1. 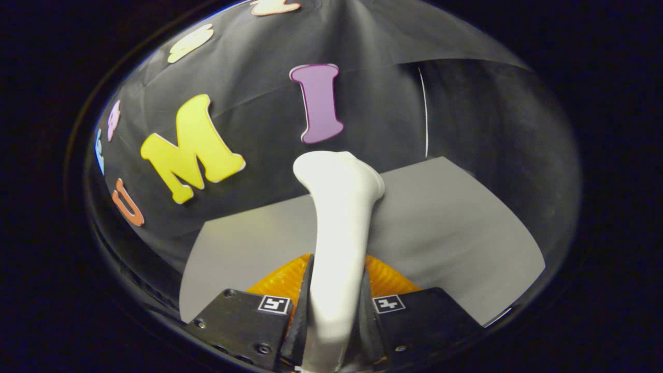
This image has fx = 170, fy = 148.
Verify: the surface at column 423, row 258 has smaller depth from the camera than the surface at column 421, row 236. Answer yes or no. Yes.
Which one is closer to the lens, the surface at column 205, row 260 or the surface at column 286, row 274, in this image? The surface at column 286, row 274.
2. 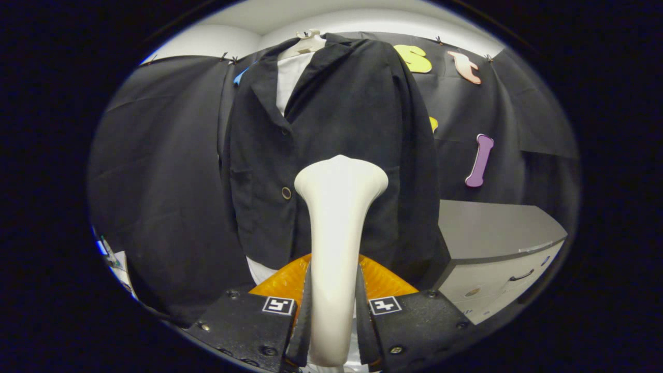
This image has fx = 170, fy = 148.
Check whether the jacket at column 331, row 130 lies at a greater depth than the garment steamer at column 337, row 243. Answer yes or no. Yes.
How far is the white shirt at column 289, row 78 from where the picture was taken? 10.2 in.
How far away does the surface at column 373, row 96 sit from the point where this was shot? 8.8 in.
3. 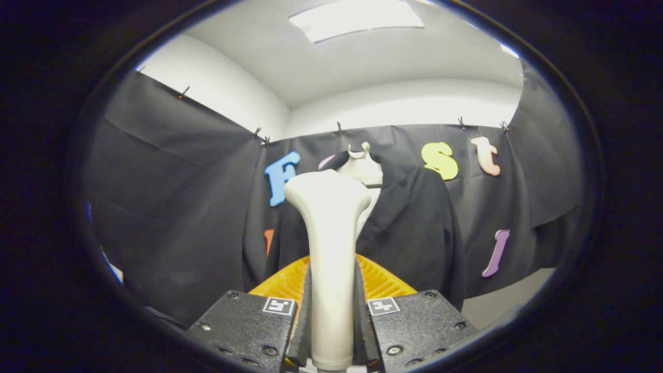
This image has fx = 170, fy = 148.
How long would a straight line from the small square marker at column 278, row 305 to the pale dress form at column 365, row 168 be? 14.8 in.
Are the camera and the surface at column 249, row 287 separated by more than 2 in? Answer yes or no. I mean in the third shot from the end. Yes.
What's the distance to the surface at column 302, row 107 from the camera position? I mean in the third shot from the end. 16.2 in.
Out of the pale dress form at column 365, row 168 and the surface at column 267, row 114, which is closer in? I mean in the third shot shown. The pale dress form at column 365, row 168.
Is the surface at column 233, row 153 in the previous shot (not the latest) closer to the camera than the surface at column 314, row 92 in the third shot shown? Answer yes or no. Yes.
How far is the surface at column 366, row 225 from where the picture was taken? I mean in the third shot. 11.7 in.
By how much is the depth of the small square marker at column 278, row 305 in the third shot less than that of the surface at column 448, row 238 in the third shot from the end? 3.2 in.
